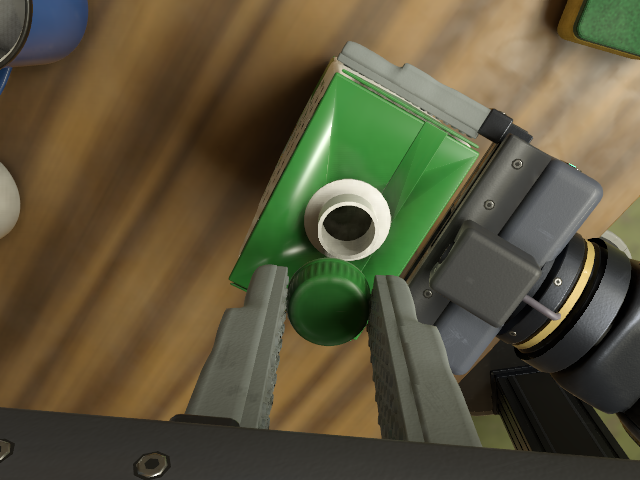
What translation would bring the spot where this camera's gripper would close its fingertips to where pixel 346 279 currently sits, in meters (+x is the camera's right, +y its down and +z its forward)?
(0.005, -0.007, -0.013)

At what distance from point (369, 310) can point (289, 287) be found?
2.6 centimetres

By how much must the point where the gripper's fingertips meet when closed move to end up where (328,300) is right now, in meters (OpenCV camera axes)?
(0.000, 0.000, -0.010)

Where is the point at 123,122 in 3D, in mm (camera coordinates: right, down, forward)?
(-143, -86, 365)

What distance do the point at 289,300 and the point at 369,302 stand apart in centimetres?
2.5

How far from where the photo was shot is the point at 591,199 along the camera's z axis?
0.691 feet

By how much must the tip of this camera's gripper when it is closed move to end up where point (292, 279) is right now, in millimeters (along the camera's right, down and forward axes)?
(-12, -6, -3)

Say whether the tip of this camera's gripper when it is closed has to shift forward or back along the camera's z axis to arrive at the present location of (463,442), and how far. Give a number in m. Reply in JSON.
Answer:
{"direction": "back", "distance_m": 0.070}

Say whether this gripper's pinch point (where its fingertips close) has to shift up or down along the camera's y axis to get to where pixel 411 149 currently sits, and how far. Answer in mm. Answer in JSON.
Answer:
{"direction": "up", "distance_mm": 50}

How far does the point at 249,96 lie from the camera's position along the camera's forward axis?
0.357m

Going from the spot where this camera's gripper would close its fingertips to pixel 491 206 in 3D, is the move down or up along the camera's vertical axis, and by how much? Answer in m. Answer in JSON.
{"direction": "up", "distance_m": 0.033}

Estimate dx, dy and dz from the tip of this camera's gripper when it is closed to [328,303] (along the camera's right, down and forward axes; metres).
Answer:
(0.000, 0.001, -0.010)

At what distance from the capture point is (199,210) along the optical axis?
38.9cm

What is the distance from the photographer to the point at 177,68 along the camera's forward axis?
35.1cm

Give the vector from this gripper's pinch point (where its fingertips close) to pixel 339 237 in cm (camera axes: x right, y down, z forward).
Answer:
(0.7, -2.0, 9.8)

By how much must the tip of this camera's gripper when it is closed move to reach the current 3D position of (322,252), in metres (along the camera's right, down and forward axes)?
(-0.002, -0.014, 0.028)

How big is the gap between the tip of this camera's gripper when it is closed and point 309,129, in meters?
0.059

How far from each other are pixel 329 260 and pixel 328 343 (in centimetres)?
2.6

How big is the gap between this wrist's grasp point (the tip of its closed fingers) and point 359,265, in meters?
0.033

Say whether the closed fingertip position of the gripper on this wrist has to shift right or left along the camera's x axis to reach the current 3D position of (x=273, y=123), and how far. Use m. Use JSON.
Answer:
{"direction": "left", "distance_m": 0.036}
